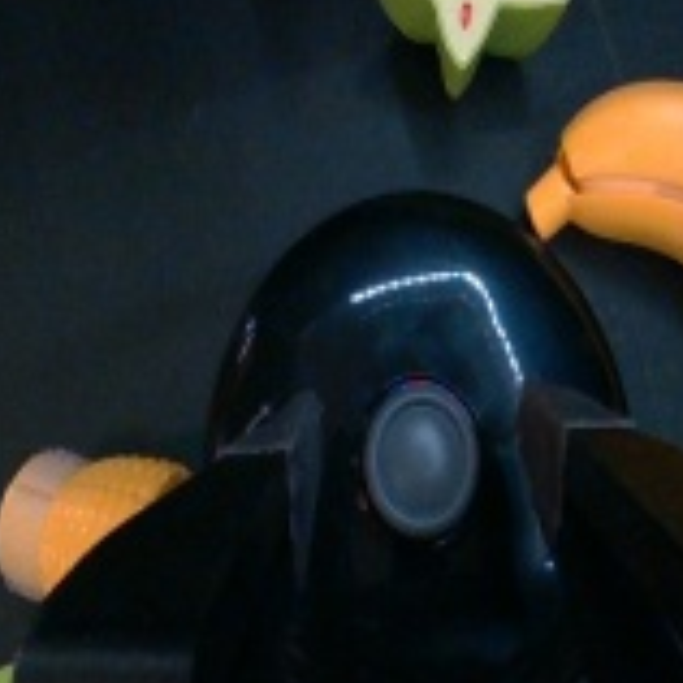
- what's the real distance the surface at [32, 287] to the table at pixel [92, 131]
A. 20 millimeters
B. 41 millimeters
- B
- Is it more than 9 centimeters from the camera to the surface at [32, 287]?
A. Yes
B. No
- A
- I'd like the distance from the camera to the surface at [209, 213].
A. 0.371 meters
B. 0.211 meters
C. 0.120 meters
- B
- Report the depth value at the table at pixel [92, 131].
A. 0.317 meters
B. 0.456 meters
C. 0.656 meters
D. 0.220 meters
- D
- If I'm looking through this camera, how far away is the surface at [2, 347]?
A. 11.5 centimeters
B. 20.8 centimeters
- B
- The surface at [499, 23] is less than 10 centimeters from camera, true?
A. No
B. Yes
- A
